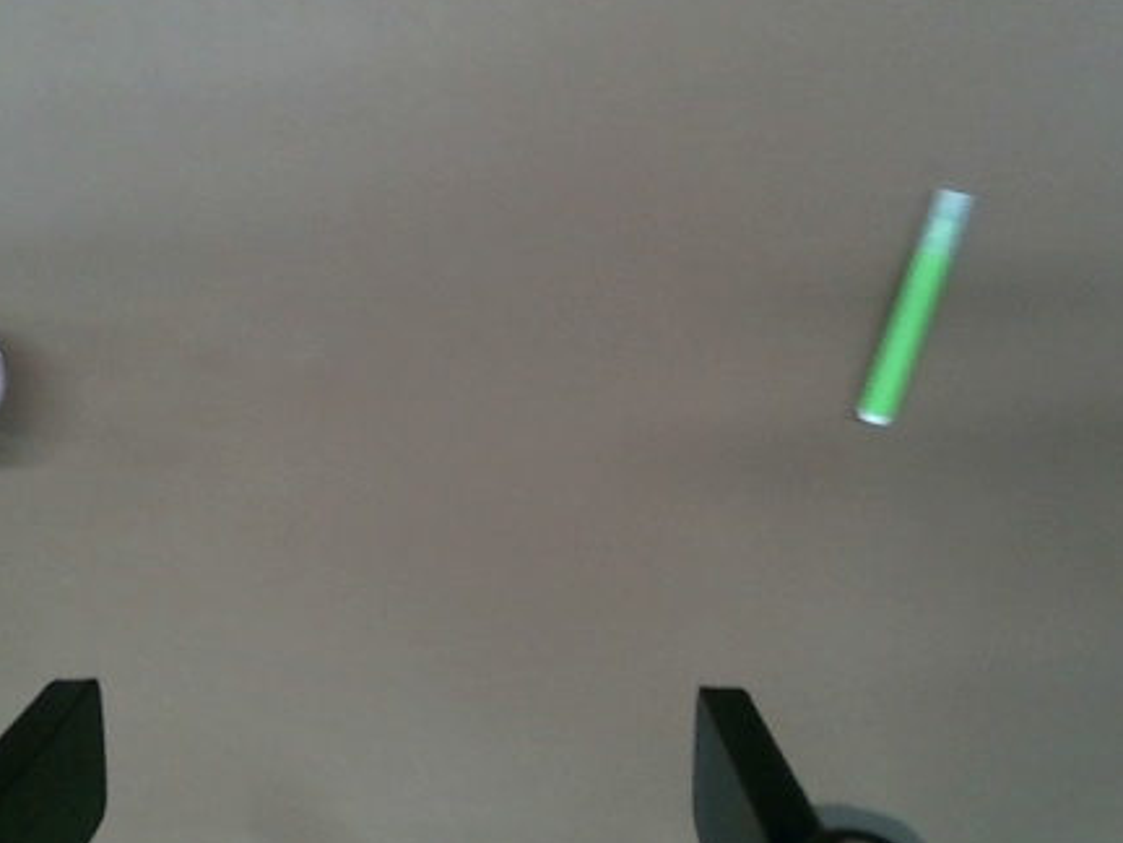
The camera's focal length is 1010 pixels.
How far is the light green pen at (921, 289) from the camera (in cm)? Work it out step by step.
Real size ≈ 13.1 cm
Edges: (872, 422), (957, 192)
Size in pixels = √((957 − 872)² + (422 − 192)²) = 245 px
Distance from the camera = focal length × real size ÷ size in pixels = 1010 × 13.1 ÷ 245 = 54.0 cm
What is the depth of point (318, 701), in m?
0.67
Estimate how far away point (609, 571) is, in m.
0.61
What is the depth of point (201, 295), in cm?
61.0
